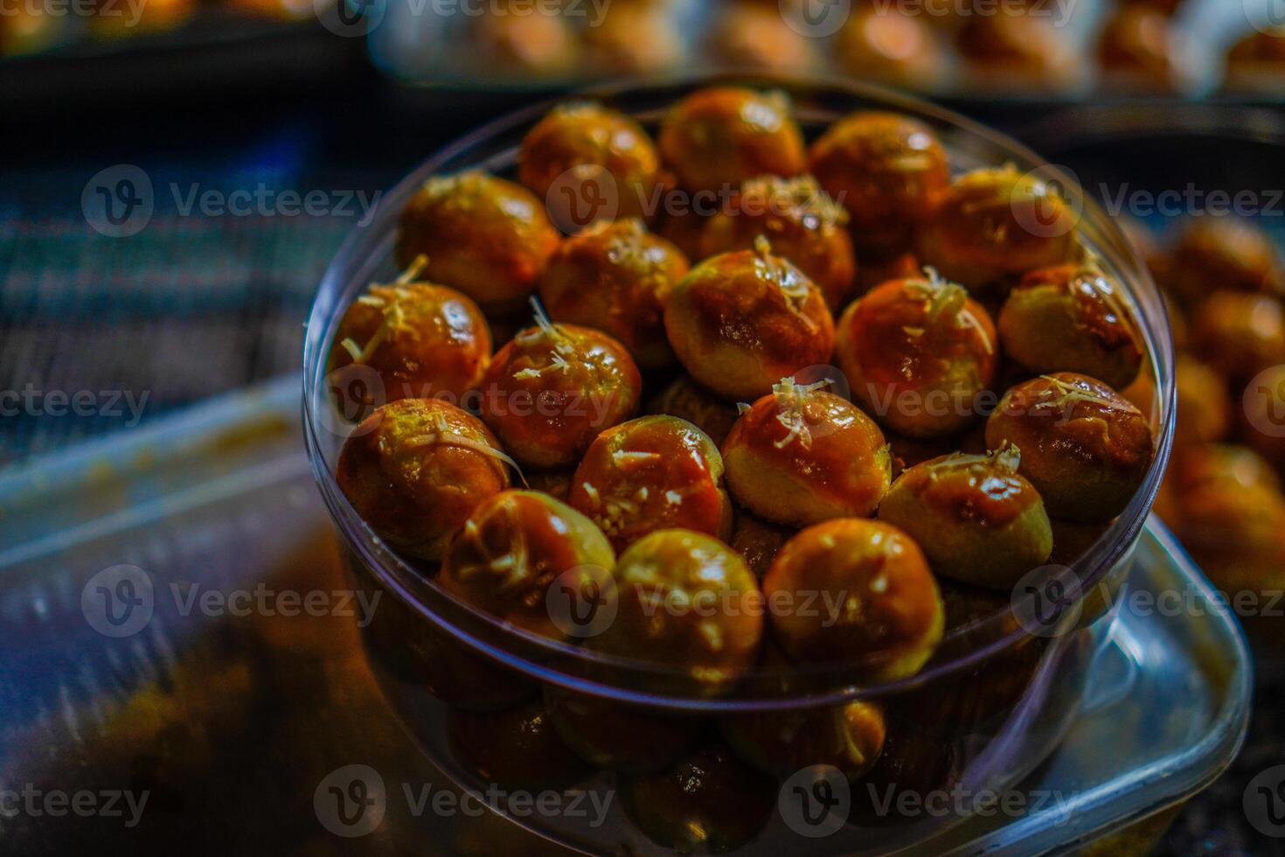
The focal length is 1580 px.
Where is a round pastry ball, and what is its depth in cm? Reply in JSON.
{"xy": [855, 599], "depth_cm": 21.3}
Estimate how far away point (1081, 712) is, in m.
0.263
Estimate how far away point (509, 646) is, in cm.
21.9
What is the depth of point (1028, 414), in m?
0.237
